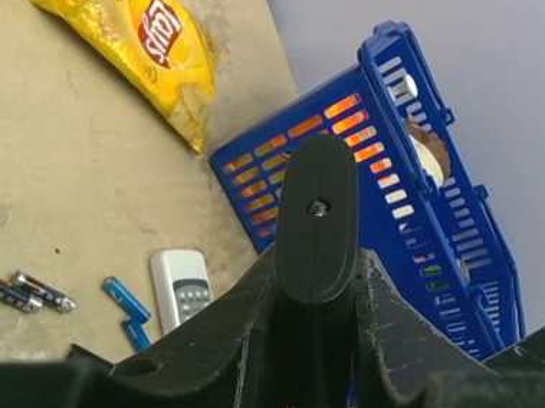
range offset the spot at pixel [361, 15] behind the spot at pixel [281, 364] (meters): 0.76
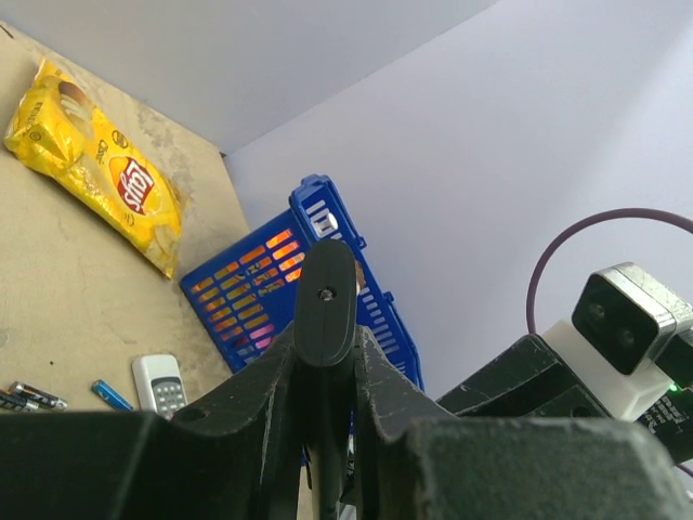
range offset the spot at pixel [575, 276] behind the spot at pixel [484, 378] (meters): 0.56
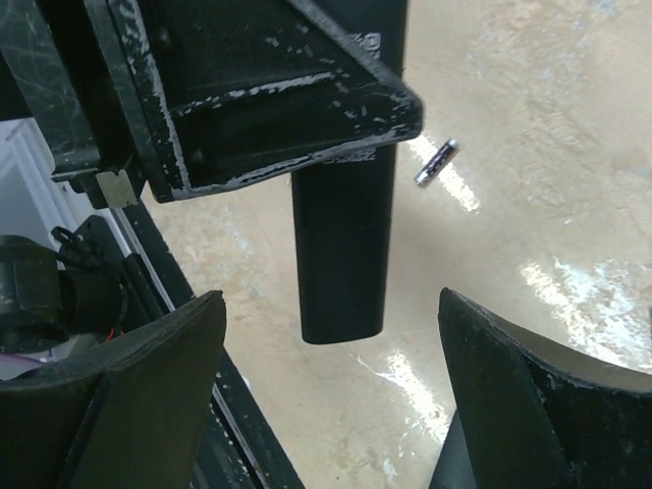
range offset the spot at pixel [2, 189] behind the spot at pixel [241, 436] (meters): 0.16
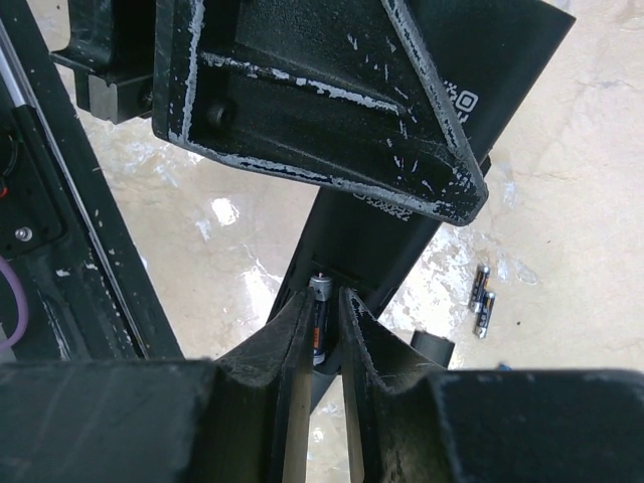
range offset the spot at pixel [33, 60] behind the spot at pixel [404, 226] (meters): 0.26
